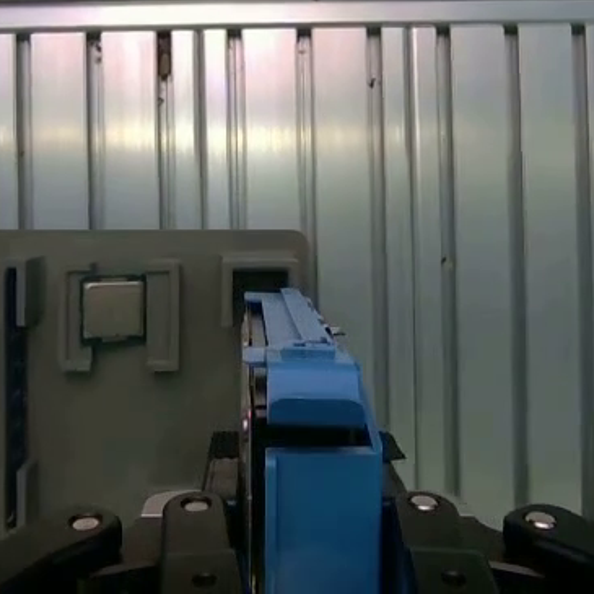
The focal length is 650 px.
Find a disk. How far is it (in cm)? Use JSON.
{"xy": [308, 432], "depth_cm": 11.7}
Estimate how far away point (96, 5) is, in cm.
37.0
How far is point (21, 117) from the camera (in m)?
0.369
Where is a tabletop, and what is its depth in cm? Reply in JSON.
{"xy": [554, 220], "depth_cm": 37.0}
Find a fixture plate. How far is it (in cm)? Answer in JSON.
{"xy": [104, 462], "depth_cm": 35.6}
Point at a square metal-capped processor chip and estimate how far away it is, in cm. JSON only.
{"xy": [111, 305], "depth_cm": 34.8}
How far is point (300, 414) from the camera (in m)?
0.117
